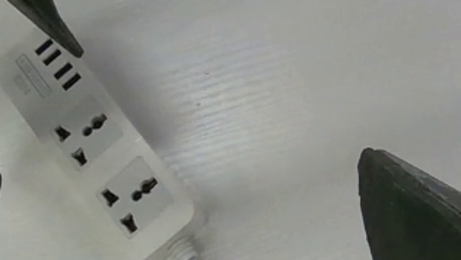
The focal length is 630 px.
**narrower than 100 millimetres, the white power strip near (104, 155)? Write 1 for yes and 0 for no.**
1

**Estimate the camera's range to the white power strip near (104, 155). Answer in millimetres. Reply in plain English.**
The distance between the lens and the white power strip near (104, 155) is 361 millimetres.

